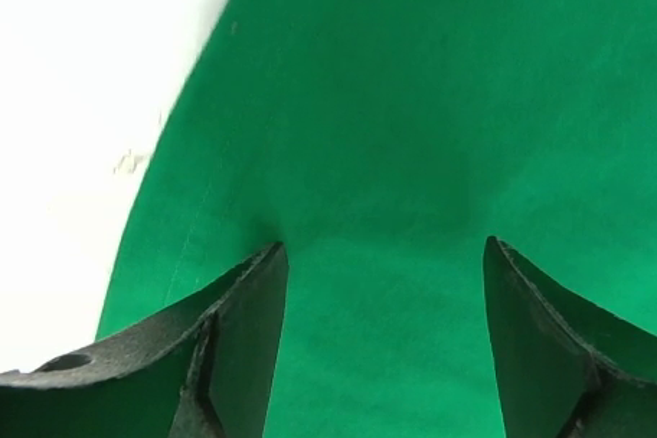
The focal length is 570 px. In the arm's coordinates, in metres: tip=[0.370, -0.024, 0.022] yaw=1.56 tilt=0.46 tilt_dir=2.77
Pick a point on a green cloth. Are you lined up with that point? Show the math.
Green cloth: pixel (558, 46)
Where the gripper would land: (376, 236)
Error right in the image ~ 0.046 m
Error up in the image ~ 0.052 m
Image right, in the arm's axes = (cos(yaw), sin(yaw)) = (cos(1.56), sin(1.56)) = (0.011, 1.000)
Image up, in the arm's axes = (-sin(yaw), cos(yaw)) = (-1.000, 0.011)
Move = error right * image right + error up * image up = 0.046 * (0.011, 1.000) + 0.052 * (-1.000, 0.011) = (-0.051, 0.047) m
New position = tip + move = (0.370, -0.024) + (-0.051, 0.047) = (0.319, 0.023) m
Distance to move = sqrt((-0.051)**2 + 0.047**2) = 0.069 m
Lined up (within 0.02 m)? 0.069 >= 0.02, so no
